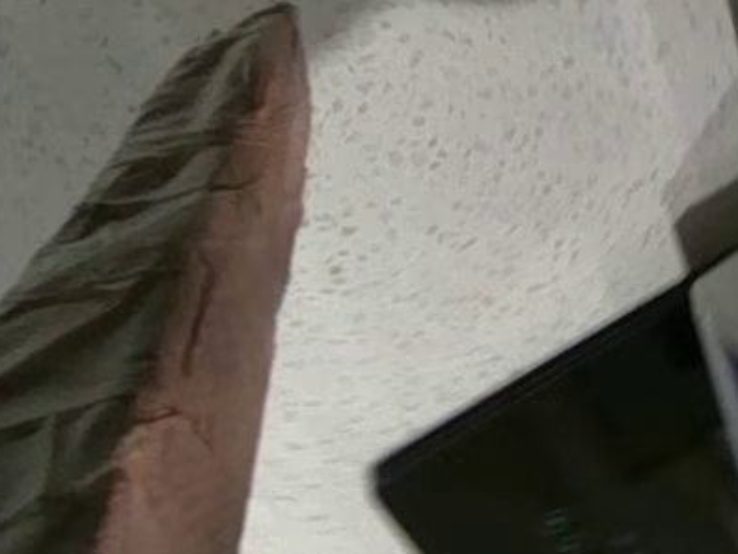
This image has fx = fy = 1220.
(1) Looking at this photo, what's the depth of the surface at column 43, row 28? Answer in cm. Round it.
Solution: 25 cm
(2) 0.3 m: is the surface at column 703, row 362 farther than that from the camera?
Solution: yes
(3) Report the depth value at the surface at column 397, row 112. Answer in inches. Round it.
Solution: 12 in
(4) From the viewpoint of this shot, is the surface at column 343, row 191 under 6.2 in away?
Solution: no
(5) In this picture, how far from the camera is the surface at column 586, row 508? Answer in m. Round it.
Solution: 0.42 m
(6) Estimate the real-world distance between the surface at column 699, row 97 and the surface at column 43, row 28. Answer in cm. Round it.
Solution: 17 cm
